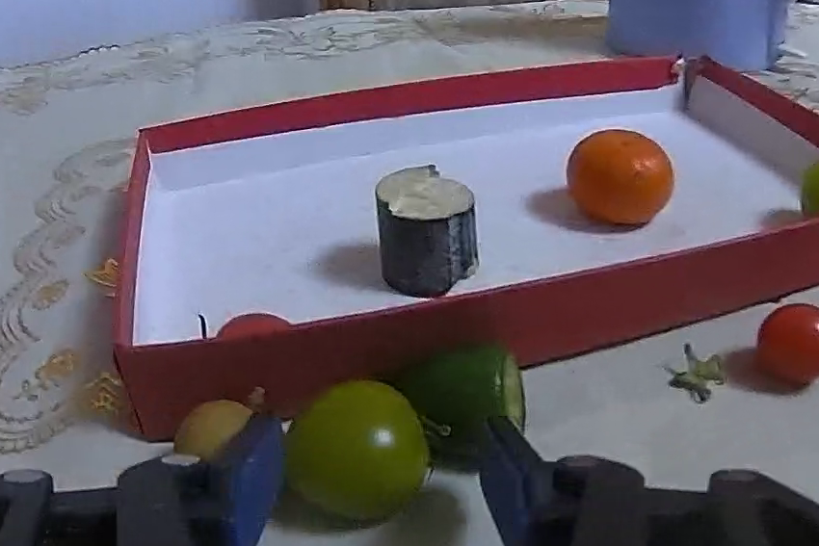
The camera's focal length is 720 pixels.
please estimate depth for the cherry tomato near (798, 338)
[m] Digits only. 0.191
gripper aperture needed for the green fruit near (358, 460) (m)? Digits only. 0.033
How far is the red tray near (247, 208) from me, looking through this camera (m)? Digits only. 0.323
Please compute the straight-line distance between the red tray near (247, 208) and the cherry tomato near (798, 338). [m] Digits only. 0.234
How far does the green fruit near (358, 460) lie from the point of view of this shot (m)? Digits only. 0.159
